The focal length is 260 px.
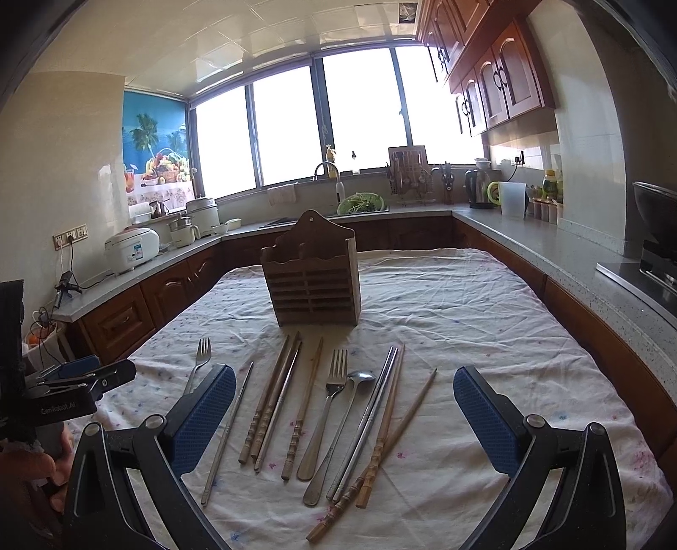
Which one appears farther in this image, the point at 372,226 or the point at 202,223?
the point at 202,223

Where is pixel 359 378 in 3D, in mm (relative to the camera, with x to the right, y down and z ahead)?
(18, 104, 298)

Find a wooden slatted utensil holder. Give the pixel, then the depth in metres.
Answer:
(313, 288), 0.411 metres

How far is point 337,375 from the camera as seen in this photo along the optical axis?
0.308 metres

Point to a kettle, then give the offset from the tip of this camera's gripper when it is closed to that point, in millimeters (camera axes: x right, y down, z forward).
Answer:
(478, 190), offset (751, -596, 1117)

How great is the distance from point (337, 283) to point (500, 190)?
3.113ft

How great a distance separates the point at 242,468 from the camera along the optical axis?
0.190 metres

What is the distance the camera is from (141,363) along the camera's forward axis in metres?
0.356

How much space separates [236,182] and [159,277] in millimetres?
1446

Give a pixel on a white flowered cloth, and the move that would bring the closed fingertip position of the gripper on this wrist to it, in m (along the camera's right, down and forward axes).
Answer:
[486, 321], offset (0.222, 0.012, 0.235)

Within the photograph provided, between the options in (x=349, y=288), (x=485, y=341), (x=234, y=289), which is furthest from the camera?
(x=234, y=289)

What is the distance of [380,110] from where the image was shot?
5.690 ft

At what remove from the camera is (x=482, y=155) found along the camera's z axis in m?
1.693

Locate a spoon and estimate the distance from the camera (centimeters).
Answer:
(361, 377), 29.9 centimeters

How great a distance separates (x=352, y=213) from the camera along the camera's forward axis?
1.598 metres

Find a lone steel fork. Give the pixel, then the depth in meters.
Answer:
(198, 363), 0.359 meters

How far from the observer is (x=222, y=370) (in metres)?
0.095

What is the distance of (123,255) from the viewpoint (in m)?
1.008

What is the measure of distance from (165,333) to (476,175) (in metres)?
1.538

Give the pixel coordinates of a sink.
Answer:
[280, 221]

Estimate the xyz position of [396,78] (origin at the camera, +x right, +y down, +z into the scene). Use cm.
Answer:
(43.3, -174.4, 158.2)

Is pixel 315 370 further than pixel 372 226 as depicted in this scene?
No

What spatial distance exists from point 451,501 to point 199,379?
34.7cm
